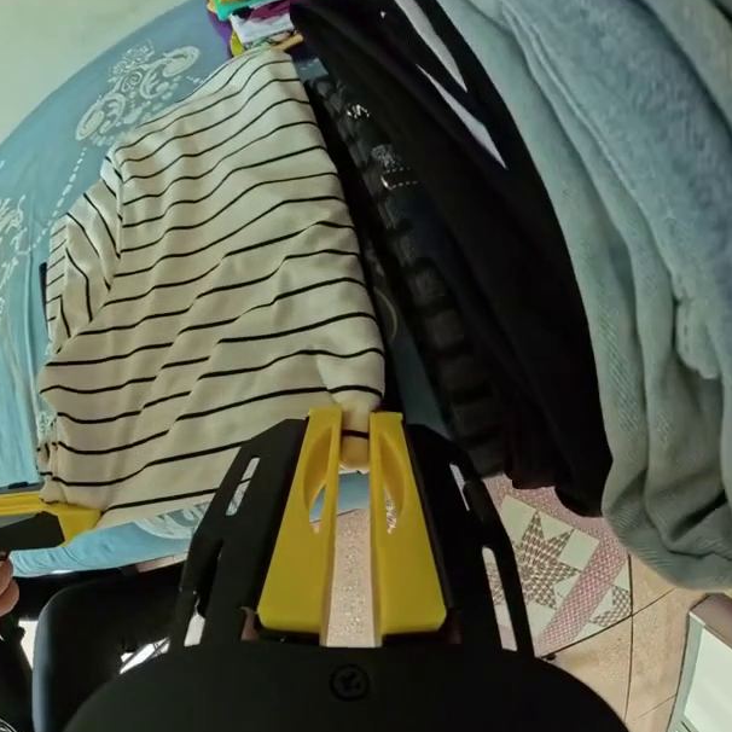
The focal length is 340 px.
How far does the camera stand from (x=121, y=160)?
226 millimetres

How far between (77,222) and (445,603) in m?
0.382

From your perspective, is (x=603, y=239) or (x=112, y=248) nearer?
(x=603, y=239)

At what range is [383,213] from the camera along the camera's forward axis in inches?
8.08

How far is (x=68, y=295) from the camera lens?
21.4cm

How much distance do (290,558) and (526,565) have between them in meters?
0.850

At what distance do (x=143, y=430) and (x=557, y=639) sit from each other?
1058 millimetres

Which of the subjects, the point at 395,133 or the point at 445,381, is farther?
the point at 445,381

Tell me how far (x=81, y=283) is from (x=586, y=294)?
32.8cm

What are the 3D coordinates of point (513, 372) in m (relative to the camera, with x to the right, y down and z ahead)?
(0.067, 0.001, 0.145)

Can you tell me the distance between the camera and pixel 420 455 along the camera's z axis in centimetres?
9.4

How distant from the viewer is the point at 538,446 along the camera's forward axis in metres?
0.152

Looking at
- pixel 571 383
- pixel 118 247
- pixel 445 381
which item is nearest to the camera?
pixel 571 383

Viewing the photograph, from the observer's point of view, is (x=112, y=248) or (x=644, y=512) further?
(x=112, y=248)

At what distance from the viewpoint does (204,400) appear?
19.6 cm

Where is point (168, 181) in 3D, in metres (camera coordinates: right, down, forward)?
(-0.157, -0.157, 0.230)

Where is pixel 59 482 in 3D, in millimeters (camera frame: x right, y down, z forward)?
(-222, 74, 171)

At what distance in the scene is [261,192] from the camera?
0.701ft

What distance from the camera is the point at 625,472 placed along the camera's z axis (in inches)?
2.97

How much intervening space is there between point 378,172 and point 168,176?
19.0cm

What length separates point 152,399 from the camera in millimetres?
205

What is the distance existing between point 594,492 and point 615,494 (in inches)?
1.87

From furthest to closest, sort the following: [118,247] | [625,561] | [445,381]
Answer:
[625,561], [118,247], [445,381]
